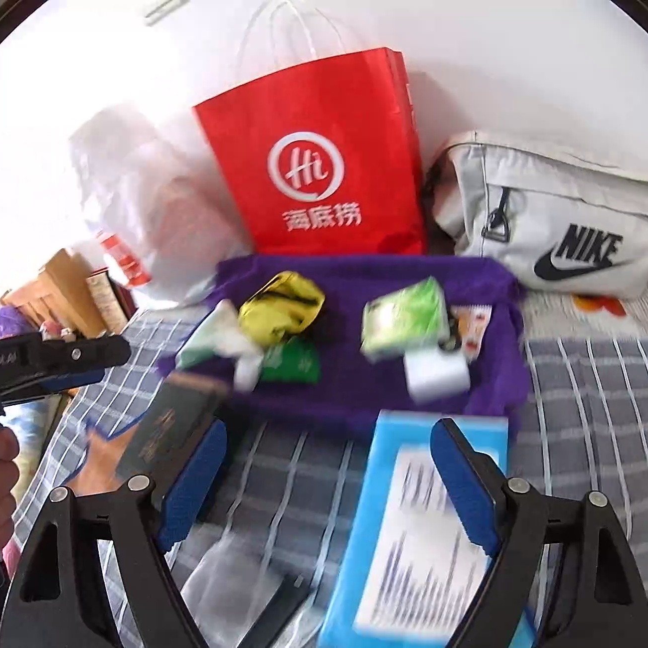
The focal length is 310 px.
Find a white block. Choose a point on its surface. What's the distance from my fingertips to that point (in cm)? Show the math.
Where the fingertips would meet: pixel (331, 424), depth ≈ 12.9 cm
White block: pixel (437, 374), depth ≈ 22.9 cm
Ahead = object depth - fingertip depth = 22.9 - 12.9 = 10.0 cm
Right of the fingertips ≈ 8.4 cm
Down from the fingertips ≈ -0.9 cm
Distance = sqrt(ahead^2 + right^2 + down^2) = sqrt(10.0^2 + 8.4^2 + (-0.9)^2) = 13.1 cm
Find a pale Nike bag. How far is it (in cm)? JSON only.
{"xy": [567, 220], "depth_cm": 23.1}
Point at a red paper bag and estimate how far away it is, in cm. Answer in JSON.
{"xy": [322, 175], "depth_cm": 29.9}
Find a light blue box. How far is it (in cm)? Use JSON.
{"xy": [417, 529], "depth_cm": 14.0}
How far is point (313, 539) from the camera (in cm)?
19.7
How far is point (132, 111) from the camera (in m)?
0.237
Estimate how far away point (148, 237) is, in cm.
31.7
